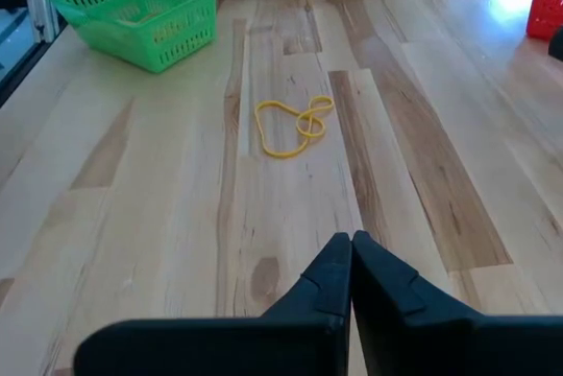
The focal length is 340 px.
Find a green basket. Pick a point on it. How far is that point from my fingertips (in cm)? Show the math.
Where the fingertips would meet: pixel (353, 246), depth ≈ 10.9 cm
Green basket: pixel (149, 31), depth ≈ 31.5 cm
Forward = object depth - fingertip depth = 31.5 - 10.9 = 20.6 cm
Right of the fingertips ≈ -17.1 cm
Down from the fingertips ≈ -16.5 cm
Distance = sqrt(forward^2 + right^2 + down^2) = sqrt(20.6^2 + (-17.1)^2 + (-16.5)^2) = 31.4 cm
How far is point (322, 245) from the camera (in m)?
0.22
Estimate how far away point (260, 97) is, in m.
0.32
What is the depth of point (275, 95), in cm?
32.5
